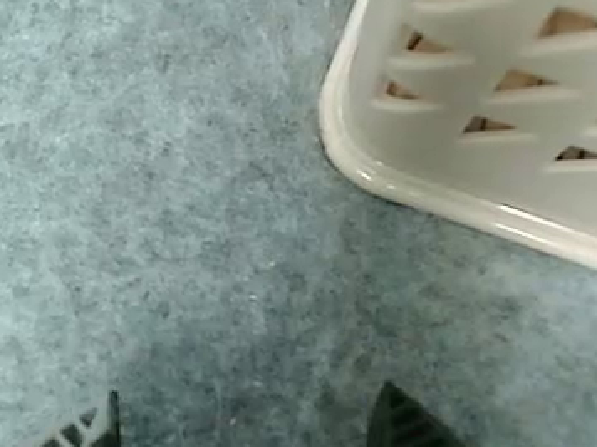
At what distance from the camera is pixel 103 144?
0.160 metres

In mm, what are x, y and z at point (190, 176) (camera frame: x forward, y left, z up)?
(161, 23, 10)

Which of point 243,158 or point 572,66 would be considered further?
point 243,158

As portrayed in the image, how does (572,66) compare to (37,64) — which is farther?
(37,64)

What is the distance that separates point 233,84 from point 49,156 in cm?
4.3

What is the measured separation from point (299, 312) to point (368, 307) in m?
0.014

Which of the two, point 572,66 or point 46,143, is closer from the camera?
point 572,66

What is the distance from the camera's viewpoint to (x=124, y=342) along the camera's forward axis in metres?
0.152

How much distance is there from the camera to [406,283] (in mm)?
162

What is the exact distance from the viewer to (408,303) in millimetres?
162

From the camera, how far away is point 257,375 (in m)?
0.154

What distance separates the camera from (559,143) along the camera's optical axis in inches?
5.36

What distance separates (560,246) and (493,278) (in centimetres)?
1.4

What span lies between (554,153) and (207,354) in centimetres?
7.4

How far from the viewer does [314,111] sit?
0.549ft

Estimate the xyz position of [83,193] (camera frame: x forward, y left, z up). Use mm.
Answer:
(157, 45, 7)

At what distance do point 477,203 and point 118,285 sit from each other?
7.6 centimetres

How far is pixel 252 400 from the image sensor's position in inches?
6.03

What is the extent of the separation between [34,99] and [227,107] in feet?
0.136

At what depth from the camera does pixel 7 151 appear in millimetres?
157

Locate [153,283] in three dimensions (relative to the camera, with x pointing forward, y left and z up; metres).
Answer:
(0.155, 0.030, -0.012)
